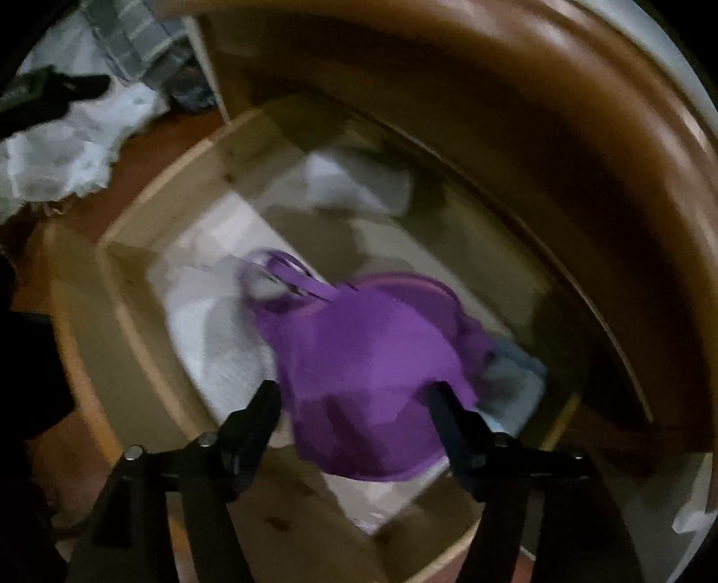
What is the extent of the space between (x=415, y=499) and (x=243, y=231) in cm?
28.2

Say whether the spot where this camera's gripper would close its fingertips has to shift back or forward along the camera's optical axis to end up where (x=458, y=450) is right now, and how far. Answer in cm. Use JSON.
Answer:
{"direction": "back", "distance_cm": 5.1}

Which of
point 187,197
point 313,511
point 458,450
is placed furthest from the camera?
point 187,197

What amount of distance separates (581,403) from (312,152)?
33.5 cm

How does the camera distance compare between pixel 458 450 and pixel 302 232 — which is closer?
pixel 458 450

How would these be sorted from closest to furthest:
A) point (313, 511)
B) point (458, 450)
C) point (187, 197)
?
point (458, 450), point (313, 511), point (187, 197)

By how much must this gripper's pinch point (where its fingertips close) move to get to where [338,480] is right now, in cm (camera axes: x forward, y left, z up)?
(6.0, 1.4, -9.9)

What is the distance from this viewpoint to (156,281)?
0.730ft

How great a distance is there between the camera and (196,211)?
0.23m

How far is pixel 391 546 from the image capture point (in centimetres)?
15.9

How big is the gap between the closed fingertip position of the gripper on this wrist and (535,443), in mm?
134

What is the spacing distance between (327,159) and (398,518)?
1.128ft

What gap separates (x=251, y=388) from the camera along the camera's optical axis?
204mm

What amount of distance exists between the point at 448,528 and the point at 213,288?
0.27m

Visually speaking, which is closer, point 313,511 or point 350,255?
point 313,511

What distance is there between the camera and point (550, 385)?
17.2 centimetres

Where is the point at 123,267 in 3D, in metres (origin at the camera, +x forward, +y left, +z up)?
(0.192, 0.218, 0.040)

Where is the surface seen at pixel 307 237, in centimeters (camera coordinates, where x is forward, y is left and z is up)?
(23.7, 4.2, 6.4)

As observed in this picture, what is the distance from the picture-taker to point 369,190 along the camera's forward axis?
0.815 feet

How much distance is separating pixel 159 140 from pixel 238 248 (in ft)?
2.69

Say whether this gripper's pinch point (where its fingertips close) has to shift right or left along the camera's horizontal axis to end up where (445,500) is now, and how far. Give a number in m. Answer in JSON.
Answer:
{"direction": "right", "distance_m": 0.068}

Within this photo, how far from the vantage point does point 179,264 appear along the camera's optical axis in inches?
8.95

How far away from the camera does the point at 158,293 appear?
220 mm

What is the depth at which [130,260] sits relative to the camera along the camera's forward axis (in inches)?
7.82

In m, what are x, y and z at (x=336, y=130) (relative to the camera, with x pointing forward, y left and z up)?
(0.254, 0.019, 0.194)

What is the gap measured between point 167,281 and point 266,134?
6.86 inches

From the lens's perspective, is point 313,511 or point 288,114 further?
point 288,114
